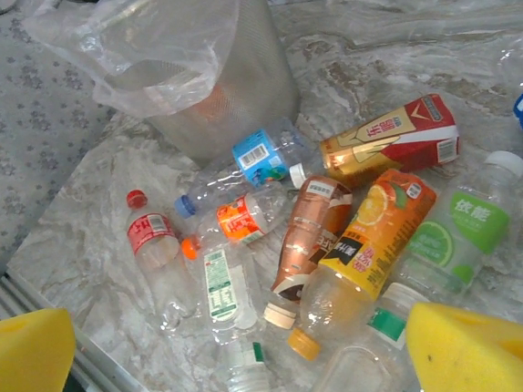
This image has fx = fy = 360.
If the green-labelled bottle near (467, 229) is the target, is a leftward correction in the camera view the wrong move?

Yes.

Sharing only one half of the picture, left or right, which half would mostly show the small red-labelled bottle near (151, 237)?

Left.

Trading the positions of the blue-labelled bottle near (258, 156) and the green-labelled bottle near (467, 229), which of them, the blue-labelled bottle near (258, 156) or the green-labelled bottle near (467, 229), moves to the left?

The green-labelled bottle.

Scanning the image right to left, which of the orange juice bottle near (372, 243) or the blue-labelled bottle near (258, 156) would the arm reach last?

The blue-labelled bottle.

